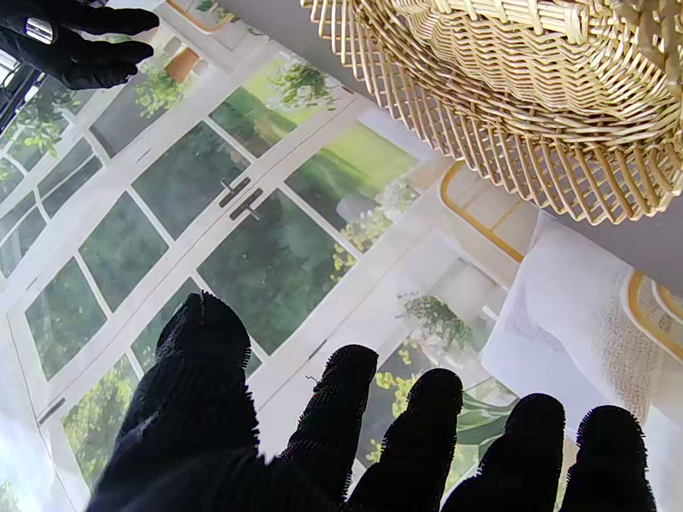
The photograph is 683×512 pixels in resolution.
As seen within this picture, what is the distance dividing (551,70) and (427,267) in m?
0.33

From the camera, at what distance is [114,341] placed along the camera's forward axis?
2.223ft

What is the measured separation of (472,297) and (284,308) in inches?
11.18

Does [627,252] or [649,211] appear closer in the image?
[649,211]

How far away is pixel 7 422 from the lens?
2.277 feet

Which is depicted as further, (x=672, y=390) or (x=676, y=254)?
(x=672, y=390)

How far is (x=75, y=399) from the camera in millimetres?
660

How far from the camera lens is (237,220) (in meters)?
0.70

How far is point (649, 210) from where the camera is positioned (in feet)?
0.63

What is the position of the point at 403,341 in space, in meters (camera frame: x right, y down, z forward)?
(0.087, 0.120, 0.533)

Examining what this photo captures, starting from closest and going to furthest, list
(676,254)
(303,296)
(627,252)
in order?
(676,254) < (627,252) < (303,296)

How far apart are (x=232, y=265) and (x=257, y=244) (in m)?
0.06

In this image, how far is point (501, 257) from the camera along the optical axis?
513mm

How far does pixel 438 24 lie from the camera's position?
0.30m

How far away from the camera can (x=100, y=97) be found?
3.055 ft

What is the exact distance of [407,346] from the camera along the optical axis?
530mm

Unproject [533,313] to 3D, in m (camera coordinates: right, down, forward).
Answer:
(0.246, 0.074, 0.473)

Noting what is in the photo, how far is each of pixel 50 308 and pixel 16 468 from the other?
0.883 ft

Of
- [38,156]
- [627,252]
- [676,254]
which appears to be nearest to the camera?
[676,254]

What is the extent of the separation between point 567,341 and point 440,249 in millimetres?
202

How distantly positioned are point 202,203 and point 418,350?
1.553 feet

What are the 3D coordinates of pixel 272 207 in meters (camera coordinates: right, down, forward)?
(-0.116, -0.082, 0.684)

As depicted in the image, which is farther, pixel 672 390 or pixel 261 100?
pixel 261 100
